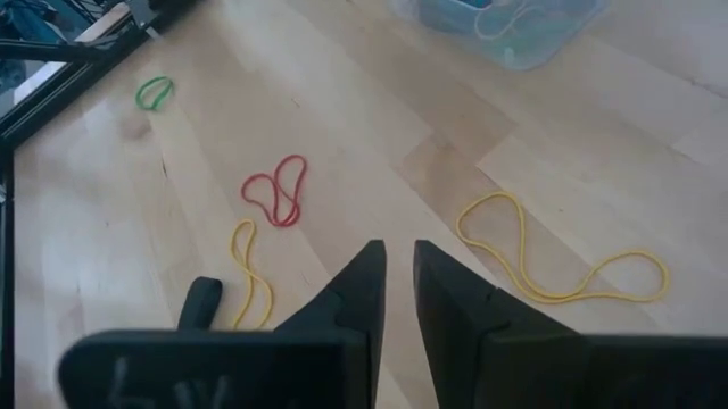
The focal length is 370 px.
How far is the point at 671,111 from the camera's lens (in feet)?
0.807

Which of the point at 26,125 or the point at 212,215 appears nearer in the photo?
the point at 212,215

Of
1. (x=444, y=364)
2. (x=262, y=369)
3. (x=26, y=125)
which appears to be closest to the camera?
(x=262, y=369)

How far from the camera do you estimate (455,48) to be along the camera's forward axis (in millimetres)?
340

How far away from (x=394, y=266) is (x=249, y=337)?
0.789ft

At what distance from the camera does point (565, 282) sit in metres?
0.226

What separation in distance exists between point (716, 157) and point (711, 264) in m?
0.070

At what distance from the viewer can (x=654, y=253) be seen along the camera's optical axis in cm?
21.6

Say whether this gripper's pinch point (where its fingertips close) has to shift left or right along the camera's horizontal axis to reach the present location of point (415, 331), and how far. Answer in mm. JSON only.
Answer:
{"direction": "right", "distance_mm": 25}

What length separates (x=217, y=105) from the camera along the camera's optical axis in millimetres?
437

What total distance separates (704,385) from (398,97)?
1.069ft

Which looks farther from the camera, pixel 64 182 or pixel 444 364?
pixel 64 182

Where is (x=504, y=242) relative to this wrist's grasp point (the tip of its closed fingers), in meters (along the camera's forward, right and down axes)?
(0.141, 0.086, 0.009)

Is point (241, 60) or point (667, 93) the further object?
point (241, 60)

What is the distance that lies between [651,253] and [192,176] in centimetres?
40.1

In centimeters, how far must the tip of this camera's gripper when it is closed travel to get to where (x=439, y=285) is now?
2.5

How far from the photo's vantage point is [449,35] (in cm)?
34.8

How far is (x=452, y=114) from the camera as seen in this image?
1.018ft

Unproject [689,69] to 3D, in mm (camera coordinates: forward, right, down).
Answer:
(253, 226, -92)

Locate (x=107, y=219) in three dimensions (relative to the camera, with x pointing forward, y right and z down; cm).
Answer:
(41.9, -29.1, 2.0)

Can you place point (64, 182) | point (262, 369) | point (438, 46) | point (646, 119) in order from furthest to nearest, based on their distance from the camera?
point (64, 182) → point (438, 46) → point (646, 119) → point (262, 369)

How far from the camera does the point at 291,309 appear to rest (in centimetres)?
28.7

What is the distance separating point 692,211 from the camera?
21.8cm

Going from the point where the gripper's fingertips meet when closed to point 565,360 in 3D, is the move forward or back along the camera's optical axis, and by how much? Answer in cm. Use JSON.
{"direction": "back", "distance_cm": 6.5}

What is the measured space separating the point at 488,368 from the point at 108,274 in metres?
0.427

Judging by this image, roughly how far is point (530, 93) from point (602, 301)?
16.4cm

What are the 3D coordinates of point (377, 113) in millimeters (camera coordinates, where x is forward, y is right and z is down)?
(341, 14, -83)
